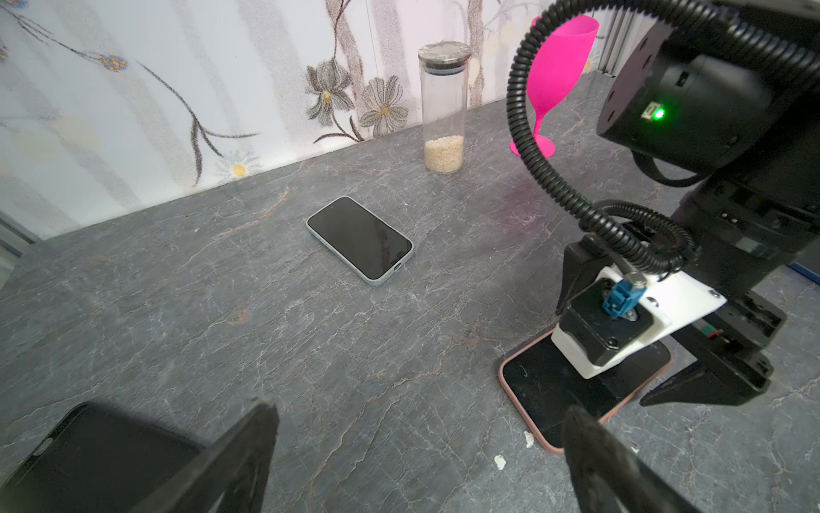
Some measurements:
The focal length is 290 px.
Tell me the distance from the viewpoint to the black flat slab. Round it.
Answer:
24 centimetres
Let's figure out how wide the pale grey case is. Round it.
Answer:
8 centimetres
Tell me the distance between the camera and the pale grey case. Round it.
Answer:
37 centimetres
